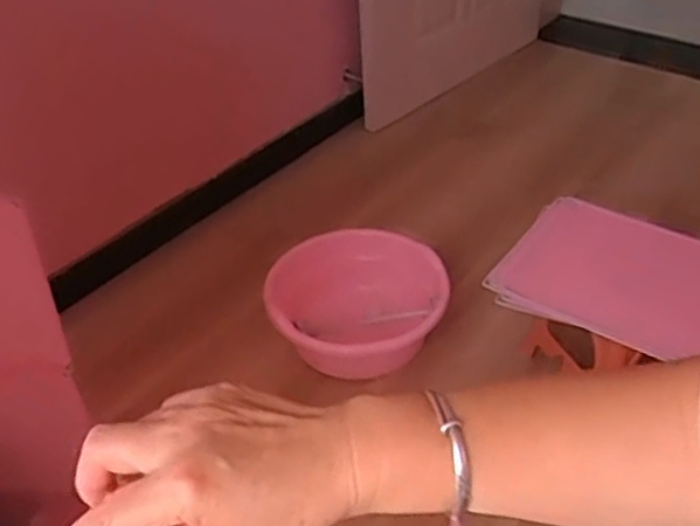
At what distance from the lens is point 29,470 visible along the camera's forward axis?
1355mm

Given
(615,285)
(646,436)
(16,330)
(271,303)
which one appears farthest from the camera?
(271,303)

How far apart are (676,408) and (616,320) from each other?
1.17 metres

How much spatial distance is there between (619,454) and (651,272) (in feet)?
4.11

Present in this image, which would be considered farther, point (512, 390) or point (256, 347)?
point (256, 347)

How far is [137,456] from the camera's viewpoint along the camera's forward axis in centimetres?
32.0

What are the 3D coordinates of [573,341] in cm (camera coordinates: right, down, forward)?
(47.3, 16.7, 161.5)

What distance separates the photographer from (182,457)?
0.31 meters

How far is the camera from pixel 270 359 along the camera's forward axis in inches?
87.18

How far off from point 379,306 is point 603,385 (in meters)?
1.48

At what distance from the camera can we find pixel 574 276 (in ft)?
4.86

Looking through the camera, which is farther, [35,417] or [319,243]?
[319,243]

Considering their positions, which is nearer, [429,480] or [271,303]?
[429,480]

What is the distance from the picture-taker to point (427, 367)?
69.25 inches

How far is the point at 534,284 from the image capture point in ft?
4.84

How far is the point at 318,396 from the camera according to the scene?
2254 mm

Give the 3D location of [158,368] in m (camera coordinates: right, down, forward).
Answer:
(-0.522, 0.289, 2.089)

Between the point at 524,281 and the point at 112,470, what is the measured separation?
1.24 metres

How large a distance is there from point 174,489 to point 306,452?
5.5cm

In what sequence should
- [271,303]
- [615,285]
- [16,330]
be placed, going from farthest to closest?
[271,303] > [615,285] > [16,330]

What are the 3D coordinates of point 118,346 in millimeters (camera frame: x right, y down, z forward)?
(-616, 223, 2048)

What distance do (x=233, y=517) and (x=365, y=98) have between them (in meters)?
2.66

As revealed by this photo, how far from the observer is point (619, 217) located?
1.64m
